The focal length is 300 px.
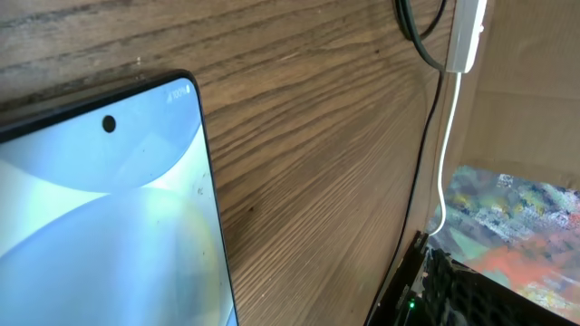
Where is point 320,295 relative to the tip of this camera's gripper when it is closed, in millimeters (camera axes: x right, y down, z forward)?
(24, 70, 134)

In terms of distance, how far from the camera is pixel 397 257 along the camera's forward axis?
42.5 centimetres

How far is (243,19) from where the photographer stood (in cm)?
10.5

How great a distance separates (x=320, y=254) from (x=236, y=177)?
114 millimetres

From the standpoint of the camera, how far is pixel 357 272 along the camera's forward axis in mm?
292

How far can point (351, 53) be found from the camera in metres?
0.173

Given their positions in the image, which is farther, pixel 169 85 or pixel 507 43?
pixel 507 43

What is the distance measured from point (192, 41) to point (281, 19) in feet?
0.147

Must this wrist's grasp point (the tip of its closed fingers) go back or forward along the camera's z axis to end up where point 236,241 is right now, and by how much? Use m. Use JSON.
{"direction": "forward", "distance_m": 0.036}

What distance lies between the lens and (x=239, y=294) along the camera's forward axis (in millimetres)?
144

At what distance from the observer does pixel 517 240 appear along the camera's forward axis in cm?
85.0

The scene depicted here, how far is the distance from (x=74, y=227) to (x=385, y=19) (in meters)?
0.208

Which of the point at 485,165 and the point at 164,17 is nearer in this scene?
the point at 164,17

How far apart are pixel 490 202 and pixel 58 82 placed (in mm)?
1009

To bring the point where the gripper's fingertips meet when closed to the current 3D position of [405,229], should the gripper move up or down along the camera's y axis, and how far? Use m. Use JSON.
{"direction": "down", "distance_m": 0.063}

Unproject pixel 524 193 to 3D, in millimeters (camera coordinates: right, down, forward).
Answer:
(624, 80, 778)

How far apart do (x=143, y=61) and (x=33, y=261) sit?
55mm

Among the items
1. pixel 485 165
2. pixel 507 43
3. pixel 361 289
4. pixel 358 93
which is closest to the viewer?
pixel 358 93

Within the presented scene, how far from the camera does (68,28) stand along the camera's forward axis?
0.218 ft

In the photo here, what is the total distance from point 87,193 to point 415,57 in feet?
0.925

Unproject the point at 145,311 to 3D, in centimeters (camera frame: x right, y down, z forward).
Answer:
(-4.5, 4.6, 9.1)

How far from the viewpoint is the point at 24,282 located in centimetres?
6.2

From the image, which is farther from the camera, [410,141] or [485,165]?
[485,165]

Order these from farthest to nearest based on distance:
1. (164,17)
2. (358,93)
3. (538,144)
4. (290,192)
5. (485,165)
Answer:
1. (485,165)
2. (538,144)
3. (358,93)
4. (290,192)
5. (164,17)

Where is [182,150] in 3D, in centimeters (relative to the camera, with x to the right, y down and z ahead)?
(-3.3, -0.4, 8.9)

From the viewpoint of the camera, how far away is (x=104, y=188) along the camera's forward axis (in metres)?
0.073

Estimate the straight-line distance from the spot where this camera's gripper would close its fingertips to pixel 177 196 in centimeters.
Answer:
4.2
